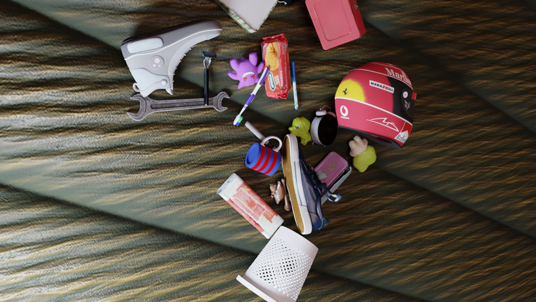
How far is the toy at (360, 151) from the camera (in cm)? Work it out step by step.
Edge pixels: (349, 141), (371, 164)
Physical span ≈ 10.4 cm
Span in pixels = √((371 − 349)² + (164 − 141)²) = 32 px
Focal length ≈ 380 px
Depth = focal length × physical span ÷ span in pixels = 380 × 10.4 ÷ 32 = 123.5 cm
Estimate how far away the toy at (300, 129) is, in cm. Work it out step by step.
Edge pixels: (302, 116), (302, 144)
Physical span ≈ 8.5 cm
Span in pixels = 144 − 116 = 28 px
Depth = focal length × physical span ÷ span in pixels = 380 × 8.5 ÷ 28 = 115.4 cm
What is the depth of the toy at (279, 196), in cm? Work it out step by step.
Edge pixels: (281, 178), (288, 210)
Physical span ≈ 10.1 cm
Span in pixels = √((288 − 281)² + (210 − 178)²) = 33 px
Depth = focal length × physical span ÷ span in pixels = 380 × 10.1 ÷ 33 = 116.3 cm
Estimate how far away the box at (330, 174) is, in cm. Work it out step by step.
Edge pixels: (352, 167), (321, 200)
Physical span ≈ 14.3 cm
Span in pixels = √((352 − 321)² + (200 − 167)²) = 45 px
Depth = focal length × physical span ÷ span in pixels = 380 × 14.3 ÷ 45 = 120.8 cm
